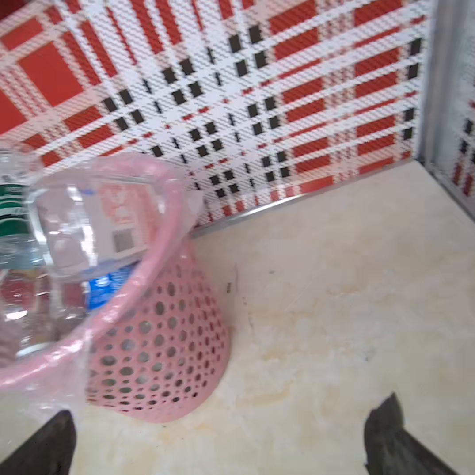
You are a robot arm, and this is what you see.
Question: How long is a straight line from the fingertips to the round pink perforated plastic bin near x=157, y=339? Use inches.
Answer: 7.7 in

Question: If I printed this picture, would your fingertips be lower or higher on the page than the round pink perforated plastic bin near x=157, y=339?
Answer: Lower

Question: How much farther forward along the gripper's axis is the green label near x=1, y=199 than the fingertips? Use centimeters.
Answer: 20.0 cm

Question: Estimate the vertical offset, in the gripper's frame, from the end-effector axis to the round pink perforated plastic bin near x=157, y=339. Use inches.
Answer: Down: 3.9 in

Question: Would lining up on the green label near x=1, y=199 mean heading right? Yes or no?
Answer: No

